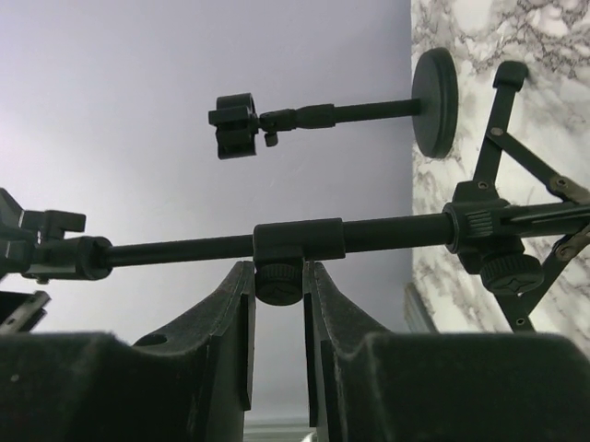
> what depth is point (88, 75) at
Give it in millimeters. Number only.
547
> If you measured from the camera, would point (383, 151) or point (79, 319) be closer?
point (383, 151)
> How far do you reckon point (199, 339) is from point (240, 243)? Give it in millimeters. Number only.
95
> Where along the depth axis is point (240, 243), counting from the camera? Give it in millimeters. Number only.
166
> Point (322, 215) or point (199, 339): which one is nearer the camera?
point (199, 339)
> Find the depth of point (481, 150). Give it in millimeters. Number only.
182
